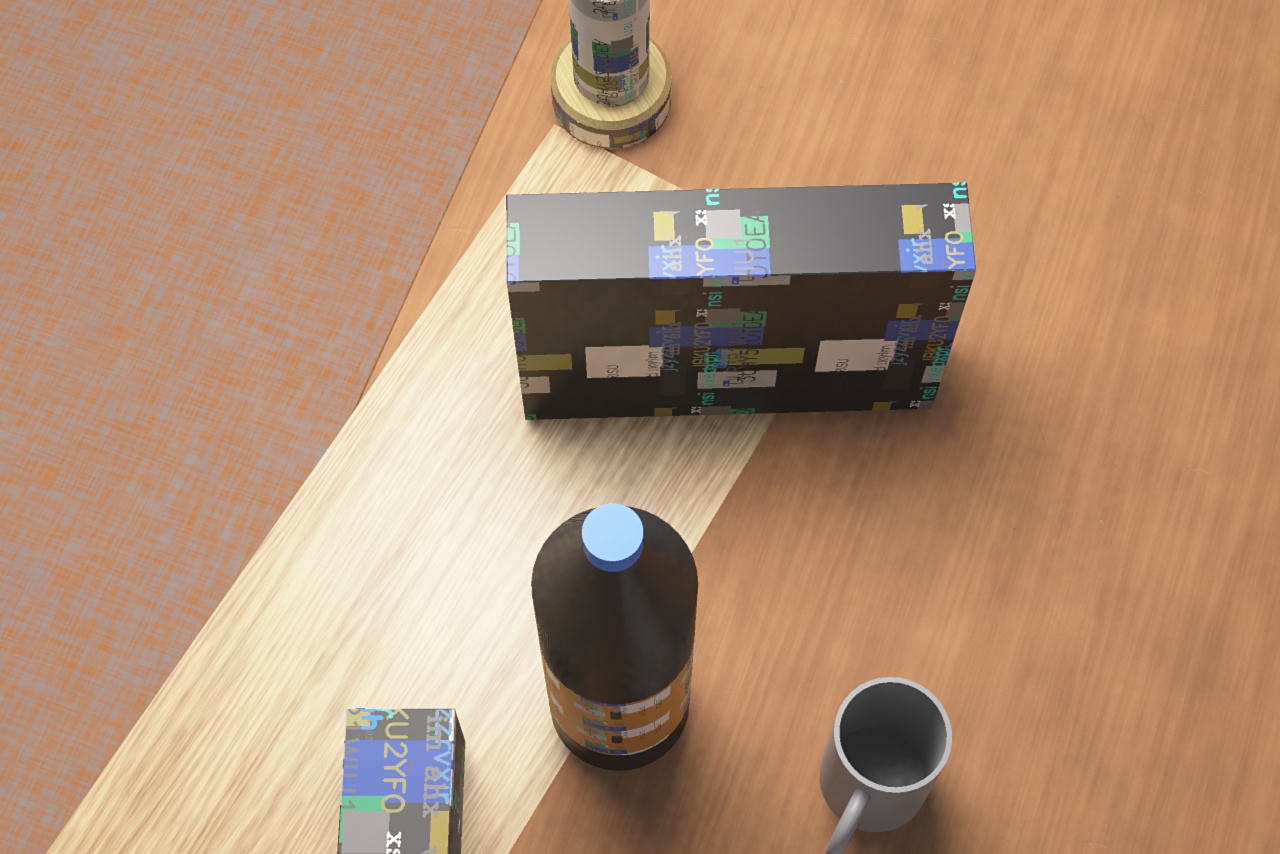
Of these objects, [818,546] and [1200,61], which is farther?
[1200,61]

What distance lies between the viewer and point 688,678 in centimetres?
118.6

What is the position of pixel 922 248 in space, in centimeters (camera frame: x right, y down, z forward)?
(16.4, -10.4, 119.1)

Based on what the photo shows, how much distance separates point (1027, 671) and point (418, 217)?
4.270 ft

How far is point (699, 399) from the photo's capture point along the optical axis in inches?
52.95

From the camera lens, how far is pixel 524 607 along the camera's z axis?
4.323 ft

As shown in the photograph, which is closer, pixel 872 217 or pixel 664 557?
pixel 664 557

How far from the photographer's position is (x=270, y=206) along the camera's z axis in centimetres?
243.6

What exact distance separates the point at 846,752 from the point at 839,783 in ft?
0.237

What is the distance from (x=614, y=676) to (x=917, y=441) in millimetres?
364

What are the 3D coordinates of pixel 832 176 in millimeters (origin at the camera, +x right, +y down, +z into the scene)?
(135, -176, 1442)

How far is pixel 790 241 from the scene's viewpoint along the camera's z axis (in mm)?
1193

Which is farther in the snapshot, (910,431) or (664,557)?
(910,431)

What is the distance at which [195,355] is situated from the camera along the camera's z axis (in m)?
2.360

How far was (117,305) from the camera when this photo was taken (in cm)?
238.5

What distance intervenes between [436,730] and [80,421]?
1.248 m

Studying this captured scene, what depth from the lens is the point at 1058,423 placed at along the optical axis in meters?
1.368

